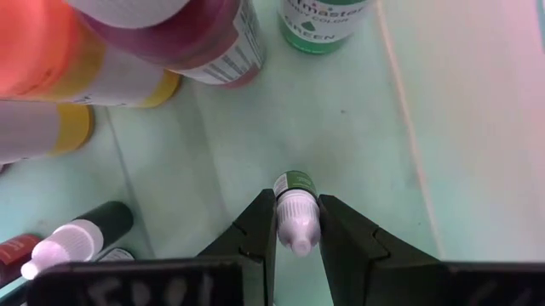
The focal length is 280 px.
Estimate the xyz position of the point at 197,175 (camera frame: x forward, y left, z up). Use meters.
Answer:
(0.137, 0.038, -0.010)

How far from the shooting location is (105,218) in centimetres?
12.3

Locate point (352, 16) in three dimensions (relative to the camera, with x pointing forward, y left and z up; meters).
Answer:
(0.078, -0.022, 0.040)

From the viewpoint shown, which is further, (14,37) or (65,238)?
(65,238)

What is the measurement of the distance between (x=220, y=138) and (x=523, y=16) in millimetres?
150

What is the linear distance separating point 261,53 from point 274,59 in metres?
0.015

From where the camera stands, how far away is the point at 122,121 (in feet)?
0.442

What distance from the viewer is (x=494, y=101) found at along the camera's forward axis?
0.128 m

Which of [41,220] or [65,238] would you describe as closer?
[65,238]

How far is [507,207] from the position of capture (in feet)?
0.443

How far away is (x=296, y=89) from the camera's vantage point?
130 millimetres

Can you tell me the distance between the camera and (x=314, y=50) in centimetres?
11.6

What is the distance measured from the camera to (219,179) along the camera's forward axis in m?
0.137

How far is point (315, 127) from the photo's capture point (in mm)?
132

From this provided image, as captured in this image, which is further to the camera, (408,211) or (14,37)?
(408,211)

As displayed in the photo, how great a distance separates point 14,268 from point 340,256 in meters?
0.150

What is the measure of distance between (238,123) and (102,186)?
0.252 ft

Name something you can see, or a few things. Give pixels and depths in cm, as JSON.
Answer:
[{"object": "small white-capped bottle", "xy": [296, 212], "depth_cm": 9.4}]
